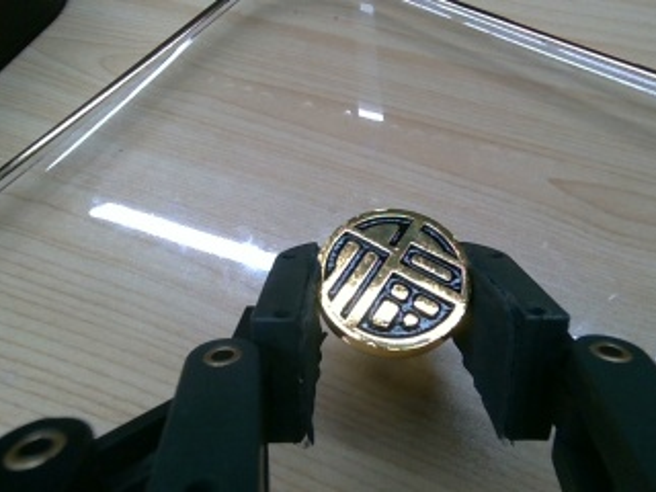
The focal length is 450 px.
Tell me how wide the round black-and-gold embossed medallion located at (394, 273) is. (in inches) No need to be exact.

1 inch

